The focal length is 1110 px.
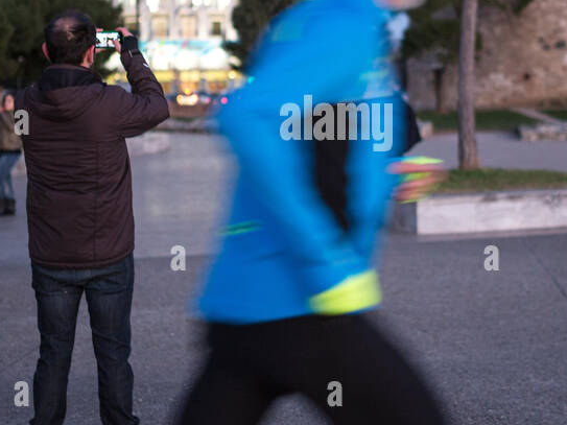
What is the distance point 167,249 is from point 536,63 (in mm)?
39279

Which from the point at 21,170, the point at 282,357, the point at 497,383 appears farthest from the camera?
the point at 21,170

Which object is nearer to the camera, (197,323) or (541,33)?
(197,323)

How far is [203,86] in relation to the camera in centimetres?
7521

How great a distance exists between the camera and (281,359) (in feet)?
8.02

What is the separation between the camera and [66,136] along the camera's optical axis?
4.26 m

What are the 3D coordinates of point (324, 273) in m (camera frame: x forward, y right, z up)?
(2.37, 0.09, -0.13)

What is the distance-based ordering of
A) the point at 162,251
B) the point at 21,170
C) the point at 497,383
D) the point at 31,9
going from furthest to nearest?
the point at 31,9, the point at 21,170, the point at 162,251, the point at 497,383

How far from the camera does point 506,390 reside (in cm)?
564

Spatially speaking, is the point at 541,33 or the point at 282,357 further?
the point at 541,33

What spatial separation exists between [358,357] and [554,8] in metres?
47.2

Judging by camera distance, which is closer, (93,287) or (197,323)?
(197,323)

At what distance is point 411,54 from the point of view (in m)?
44.6

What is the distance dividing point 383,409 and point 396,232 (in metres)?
9.48

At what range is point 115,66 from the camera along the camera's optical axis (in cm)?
4610

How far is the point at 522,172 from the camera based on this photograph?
14450mm

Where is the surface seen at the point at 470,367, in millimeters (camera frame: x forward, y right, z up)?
(6125, 1038, -856)

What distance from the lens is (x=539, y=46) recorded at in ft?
156

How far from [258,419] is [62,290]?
79.2 inches

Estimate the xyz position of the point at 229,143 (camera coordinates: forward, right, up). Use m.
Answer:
(2.45, -0.12, 0.15)

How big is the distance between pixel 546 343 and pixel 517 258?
11.0 ft

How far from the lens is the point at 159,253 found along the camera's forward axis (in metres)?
10.7

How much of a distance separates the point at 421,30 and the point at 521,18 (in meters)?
7.26
